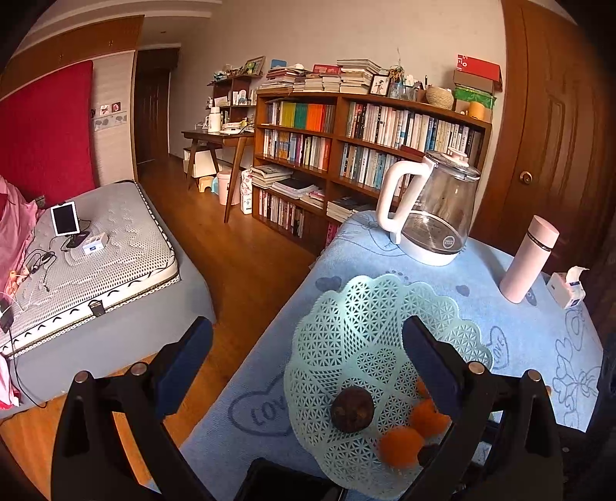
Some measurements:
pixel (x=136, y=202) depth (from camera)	1316 millimeters.
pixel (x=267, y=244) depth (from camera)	1800 millimeters.
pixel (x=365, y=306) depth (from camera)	243 millimeters.
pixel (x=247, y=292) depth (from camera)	1345 millimeters.
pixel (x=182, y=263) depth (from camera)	986 millimeters.
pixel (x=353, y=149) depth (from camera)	1275 millimeters.
